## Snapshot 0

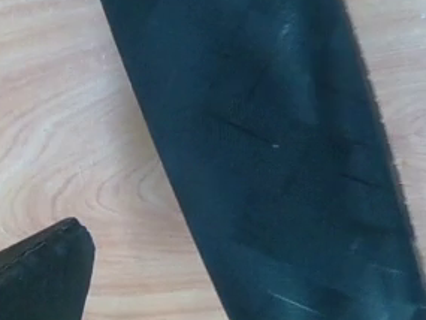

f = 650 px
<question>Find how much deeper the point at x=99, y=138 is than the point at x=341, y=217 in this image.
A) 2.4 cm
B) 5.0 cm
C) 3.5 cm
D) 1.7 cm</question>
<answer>C) 3.5 cm</answer>
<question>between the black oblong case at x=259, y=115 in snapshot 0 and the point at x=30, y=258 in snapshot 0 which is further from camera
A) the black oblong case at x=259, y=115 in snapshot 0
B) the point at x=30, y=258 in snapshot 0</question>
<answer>A) the black oblong case at x=259, y=115 in snapshot 0</answer>
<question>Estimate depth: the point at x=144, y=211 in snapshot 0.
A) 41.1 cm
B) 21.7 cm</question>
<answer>B) 21.7 cm</answer>
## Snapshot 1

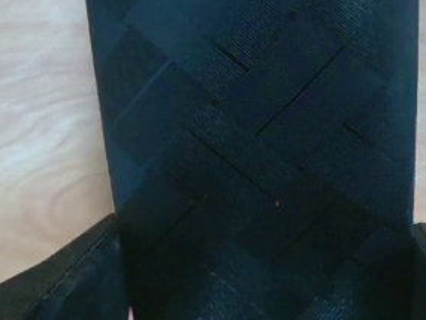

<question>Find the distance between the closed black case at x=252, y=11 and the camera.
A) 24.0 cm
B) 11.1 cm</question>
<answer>B) 11.1 cm</answer>
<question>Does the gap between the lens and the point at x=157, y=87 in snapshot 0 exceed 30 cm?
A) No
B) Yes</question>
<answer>A) No</answer>
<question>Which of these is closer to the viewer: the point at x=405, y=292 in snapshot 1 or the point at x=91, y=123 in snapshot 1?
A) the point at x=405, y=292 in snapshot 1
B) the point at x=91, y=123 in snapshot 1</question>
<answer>A) the point at x=405, y=292 in snapshot 1</answer>
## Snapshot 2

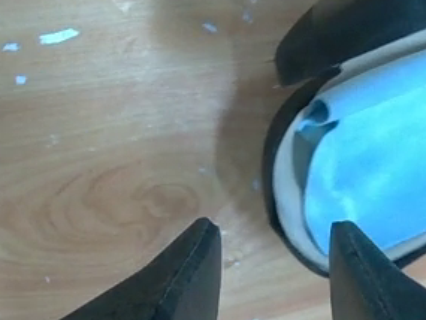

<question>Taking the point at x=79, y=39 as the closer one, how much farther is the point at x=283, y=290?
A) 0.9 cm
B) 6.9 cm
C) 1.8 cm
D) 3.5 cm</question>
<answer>D) 3.5 cm</answer>
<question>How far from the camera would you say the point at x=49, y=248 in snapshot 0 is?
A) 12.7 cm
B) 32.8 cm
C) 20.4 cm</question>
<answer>A) 12.7 cm</answer>
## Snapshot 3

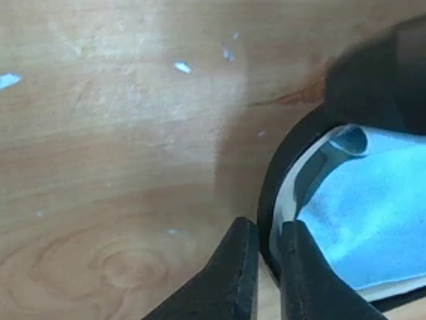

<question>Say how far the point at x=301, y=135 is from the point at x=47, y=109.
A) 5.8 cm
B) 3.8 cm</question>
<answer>A) 5.8 cm</answer>
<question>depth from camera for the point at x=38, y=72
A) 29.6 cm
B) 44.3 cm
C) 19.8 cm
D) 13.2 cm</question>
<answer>D) 13.2 cm</answer>
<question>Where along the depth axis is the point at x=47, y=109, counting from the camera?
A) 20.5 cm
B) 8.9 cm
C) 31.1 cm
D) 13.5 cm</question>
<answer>D) 13.5 cm</answer>
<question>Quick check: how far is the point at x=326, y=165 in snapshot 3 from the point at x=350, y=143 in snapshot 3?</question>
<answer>0.9 cm</answer>
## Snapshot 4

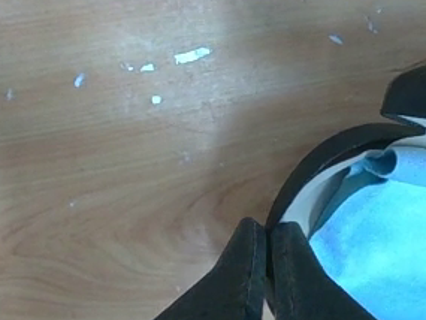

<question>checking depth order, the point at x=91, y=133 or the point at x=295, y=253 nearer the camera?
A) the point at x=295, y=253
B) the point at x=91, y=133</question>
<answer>A) the point at x=295, y=253</answer>
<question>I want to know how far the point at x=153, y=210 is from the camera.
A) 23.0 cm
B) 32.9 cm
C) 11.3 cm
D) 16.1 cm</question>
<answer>D) 16.1 cm</answer>
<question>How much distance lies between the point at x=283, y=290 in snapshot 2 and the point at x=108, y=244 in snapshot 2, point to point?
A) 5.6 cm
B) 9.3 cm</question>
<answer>A) 5.6 cm</answer>
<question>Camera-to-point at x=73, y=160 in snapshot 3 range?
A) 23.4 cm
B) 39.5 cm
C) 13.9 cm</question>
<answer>C) 13.9 cm</answer>
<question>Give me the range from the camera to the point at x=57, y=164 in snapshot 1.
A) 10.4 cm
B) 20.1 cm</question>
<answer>B) 20.1 cm</answer>
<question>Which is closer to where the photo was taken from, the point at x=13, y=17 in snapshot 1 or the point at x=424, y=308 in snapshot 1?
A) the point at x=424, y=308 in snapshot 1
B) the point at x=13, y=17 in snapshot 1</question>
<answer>A) the point at x=424, y=308 in snapshot 1</answer>
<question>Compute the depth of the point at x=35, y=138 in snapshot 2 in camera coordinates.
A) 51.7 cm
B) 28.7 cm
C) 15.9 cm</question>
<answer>C) 15.9 cm</answer>
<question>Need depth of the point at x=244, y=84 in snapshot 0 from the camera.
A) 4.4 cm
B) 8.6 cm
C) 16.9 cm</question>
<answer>C) 16.9 cm</answer>
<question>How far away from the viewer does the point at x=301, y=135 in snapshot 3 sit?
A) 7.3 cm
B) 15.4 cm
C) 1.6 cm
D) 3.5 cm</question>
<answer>B) 15.4 cm</answer>
